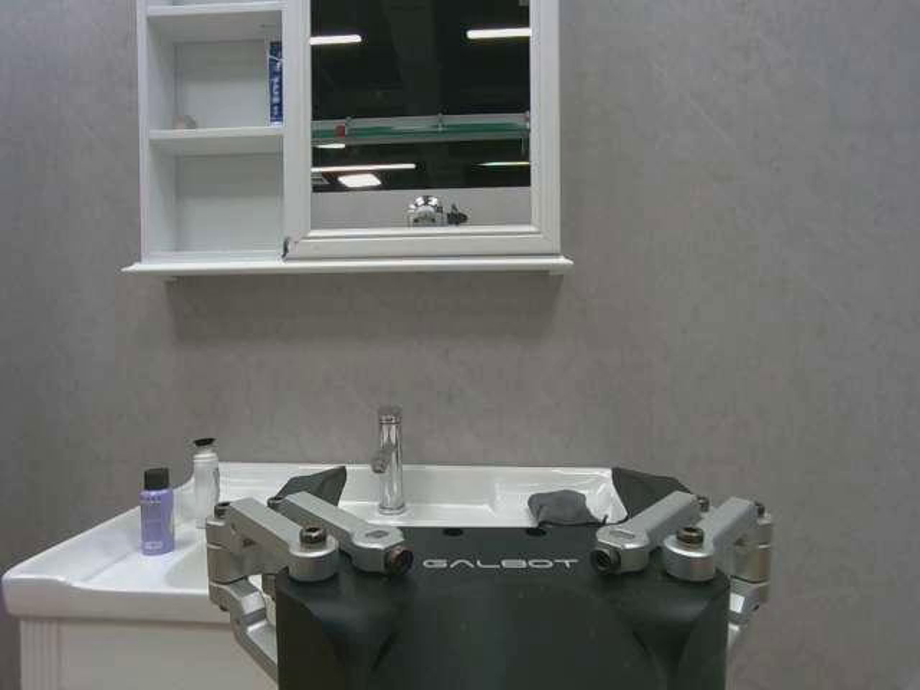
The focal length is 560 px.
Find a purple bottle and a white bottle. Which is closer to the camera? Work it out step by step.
Purple bottle: pixel (158, 539), depth ≈ 82.1 cm
White bottle: pixel (206, 473), depth ≈ 93.5 cm
Comparison: 82.1 < 93.5
Closer: purple bottle
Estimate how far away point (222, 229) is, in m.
1.109
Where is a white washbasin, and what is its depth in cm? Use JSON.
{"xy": [55, 575], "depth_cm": 66.6}
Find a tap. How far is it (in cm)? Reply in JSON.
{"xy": [388, 459], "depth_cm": 94.1}
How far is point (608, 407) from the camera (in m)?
1.069
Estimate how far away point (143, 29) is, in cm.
101.3
